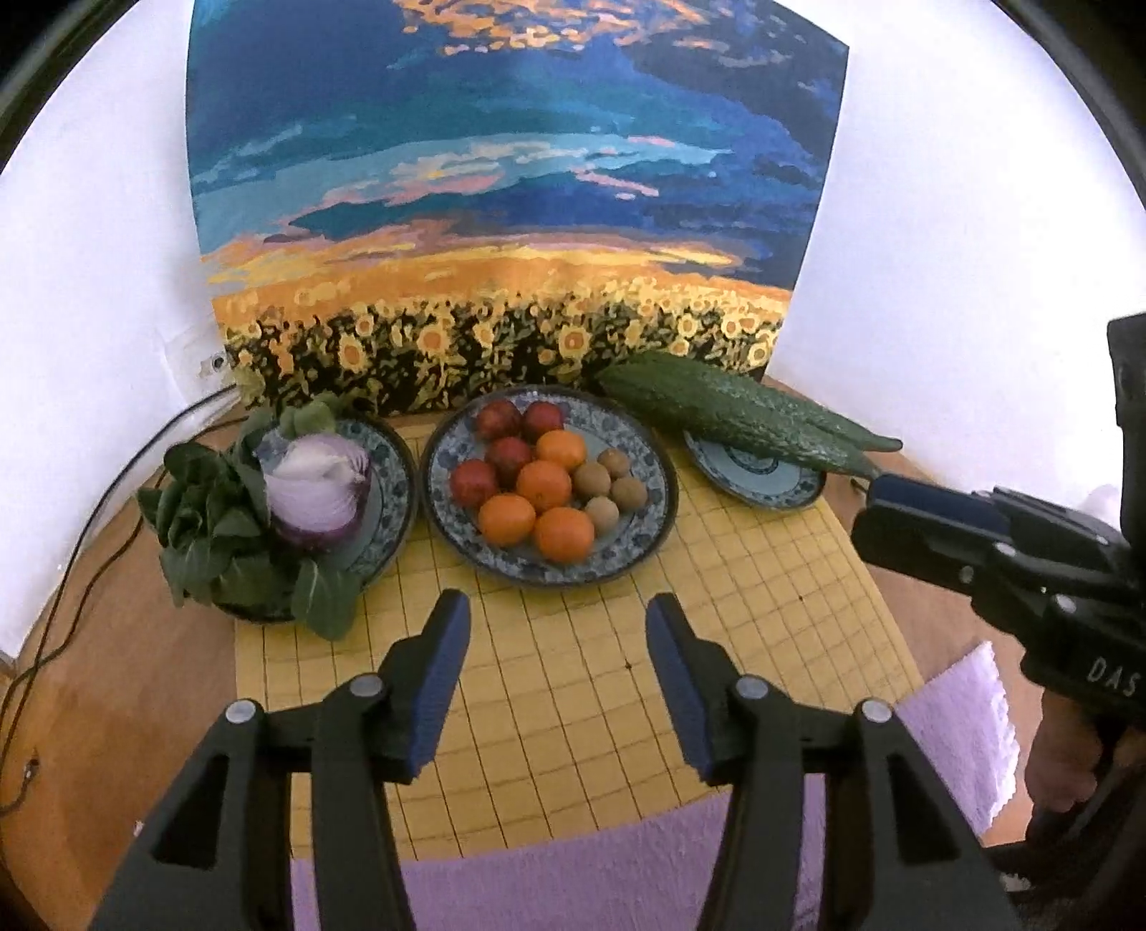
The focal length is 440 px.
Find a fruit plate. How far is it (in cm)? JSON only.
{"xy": [602, 425], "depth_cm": 34.5}
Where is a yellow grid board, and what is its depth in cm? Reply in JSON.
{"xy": [559, 741], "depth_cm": 20.8}
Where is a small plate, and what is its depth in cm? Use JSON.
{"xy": [766, 483], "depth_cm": 33.7}
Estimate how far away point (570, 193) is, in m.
0.249
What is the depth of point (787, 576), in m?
0.287
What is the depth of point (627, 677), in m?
0.234
